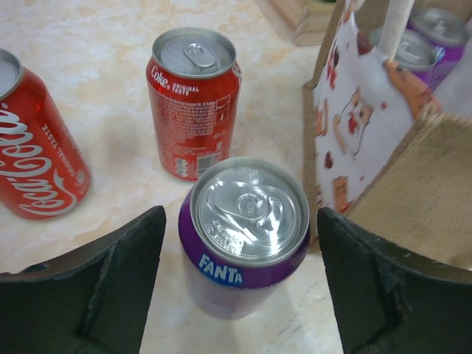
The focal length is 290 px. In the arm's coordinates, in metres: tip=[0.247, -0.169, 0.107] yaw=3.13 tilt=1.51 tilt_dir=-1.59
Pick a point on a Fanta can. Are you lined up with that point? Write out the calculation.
Fanta can: at (245, 236)
Spot straight below the gripper: (241, 214)
Error right in the picture ~ -0.001 m
Error up in the picture ~ -0.023 m
Picture right, in the arm's axes = (cos(yaw), sin(yaw)) = (cos(3.13), sin(3.13)) = (-1.000, 0.012)
Picture up, in the arm's axes = (-sin(yaw), cos(yaw)) = (-0.012, -1.000)
Move = error right * picture right + error up * picture up = -0.001 * (-1.000, 0.012) + (-0.023) * (-0.012, -1.000) = (0.001, 0.023) m
Goal = tip + move = (0.247, -0.169) + (0.001, 0.023) = (0.248, -0.146) m
Distance to move = sqrt(0.001**2 + 0.023**2) = 0.023 m
Lined up (within 0.02 m)? 0.023 >= 0.02, so no
